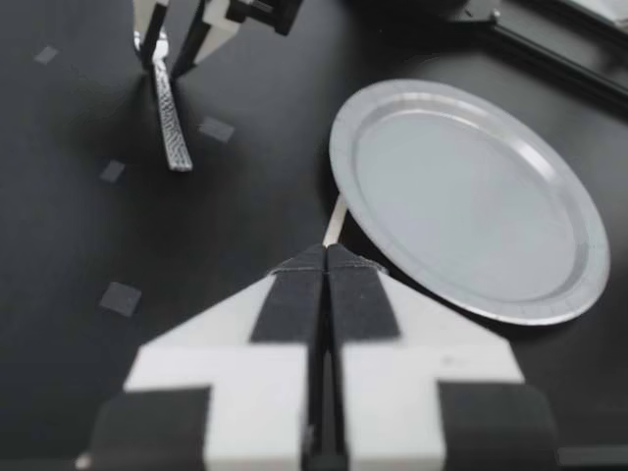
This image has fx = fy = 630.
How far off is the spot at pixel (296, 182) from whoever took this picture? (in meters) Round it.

About 0.47 m.

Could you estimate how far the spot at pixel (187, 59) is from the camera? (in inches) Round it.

About 17 in.

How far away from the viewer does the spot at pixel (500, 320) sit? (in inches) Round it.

About 17 in.

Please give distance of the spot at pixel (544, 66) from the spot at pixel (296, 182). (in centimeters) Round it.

About 40 cm.

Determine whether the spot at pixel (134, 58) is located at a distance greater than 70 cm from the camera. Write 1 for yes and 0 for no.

0

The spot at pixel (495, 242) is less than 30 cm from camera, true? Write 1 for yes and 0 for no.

0

